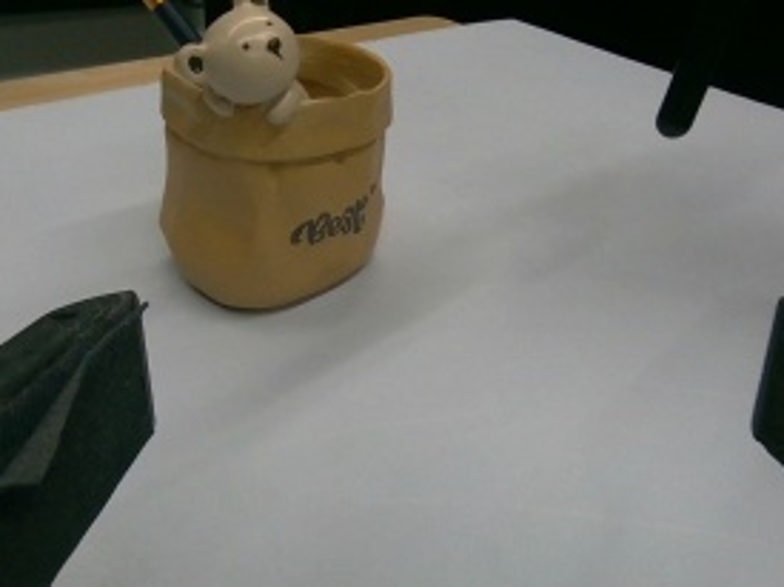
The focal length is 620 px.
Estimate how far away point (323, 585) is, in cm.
14.9
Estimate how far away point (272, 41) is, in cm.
16.7
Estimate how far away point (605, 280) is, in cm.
26.7
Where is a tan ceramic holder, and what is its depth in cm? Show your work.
Location: (272, 203)
Edges: (167, 170), (381, 174)
Size in the image = √((381 - 167)² + (174 - 170)²) = 214 px
Real size ≈ 7.4 cm
Depth = focal length · real size / size in the image = 620 · 7.4 / 214 = 21.4 cm
